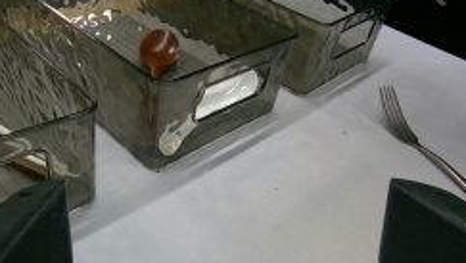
Question: Which is closer to the camera if you compare the spoon and the fork handle?
Answer: the fork handle

Question: Could a parallel gripper set to 0.017 meters close around the spoon?
Answer: no

